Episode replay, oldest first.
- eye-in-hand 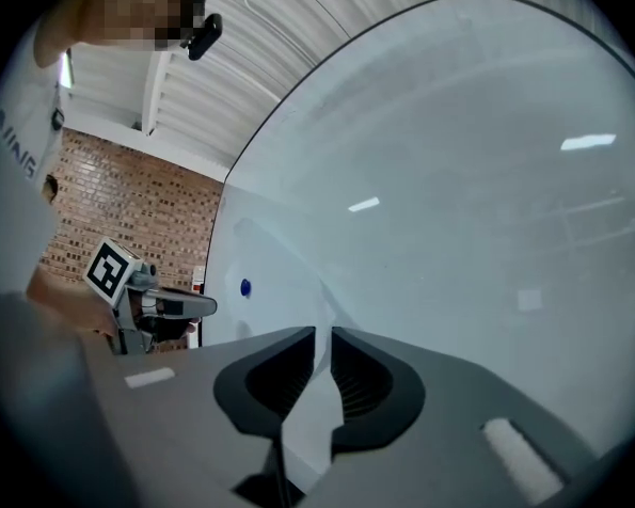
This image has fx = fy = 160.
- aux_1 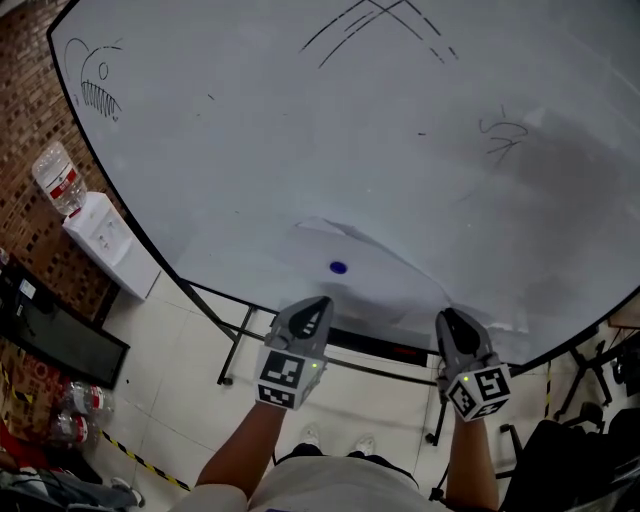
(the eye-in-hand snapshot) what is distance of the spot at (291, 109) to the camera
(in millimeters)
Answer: Roughly 293mm
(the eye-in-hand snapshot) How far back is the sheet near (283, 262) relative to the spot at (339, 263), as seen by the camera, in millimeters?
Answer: Roughly 61mm
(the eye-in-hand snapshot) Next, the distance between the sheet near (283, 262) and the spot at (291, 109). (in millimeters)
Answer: Roughly 356mm
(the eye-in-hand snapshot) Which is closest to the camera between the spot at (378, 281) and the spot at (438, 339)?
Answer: The spot at (438, 339)
